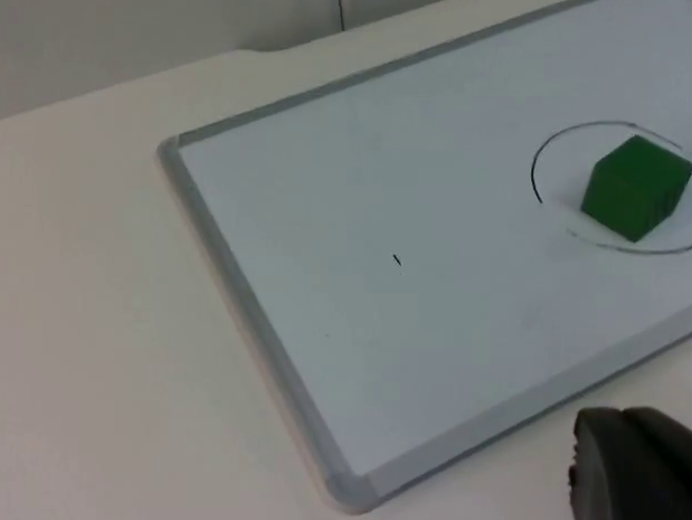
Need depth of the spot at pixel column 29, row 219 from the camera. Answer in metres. 0.576 m
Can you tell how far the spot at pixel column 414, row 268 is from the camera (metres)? 0.507 m
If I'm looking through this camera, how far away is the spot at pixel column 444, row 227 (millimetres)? 534 mm
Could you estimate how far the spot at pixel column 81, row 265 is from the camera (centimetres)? 53.7 cm
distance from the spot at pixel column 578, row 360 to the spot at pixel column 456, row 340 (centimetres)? 7.9 cm
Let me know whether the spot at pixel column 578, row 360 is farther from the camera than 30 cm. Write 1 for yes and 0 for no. 1
